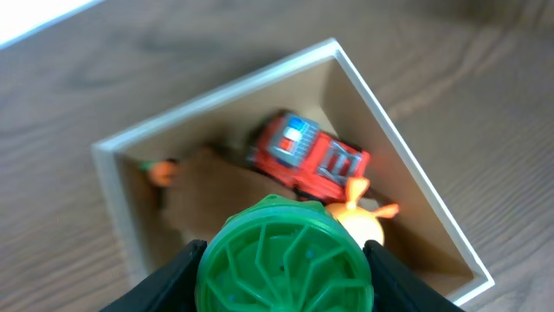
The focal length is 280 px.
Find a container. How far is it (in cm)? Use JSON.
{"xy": [312, 85], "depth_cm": 24.7}
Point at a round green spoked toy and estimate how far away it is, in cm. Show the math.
Position in the image: (283, 263)
Edge pixels: (204, 253), (363, 253)
Size in the image = 363 - 204 = 159 px
Physical size: about 4.5 cm
Depth = focal length * physical size / size in the image = 280 * 4.5 / 159 = 7.9 cm
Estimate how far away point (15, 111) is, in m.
0.313
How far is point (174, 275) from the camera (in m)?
0.070
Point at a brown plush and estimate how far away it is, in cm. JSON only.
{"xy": [216, 187], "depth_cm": 20.8}
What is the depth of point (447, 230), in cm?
17.6
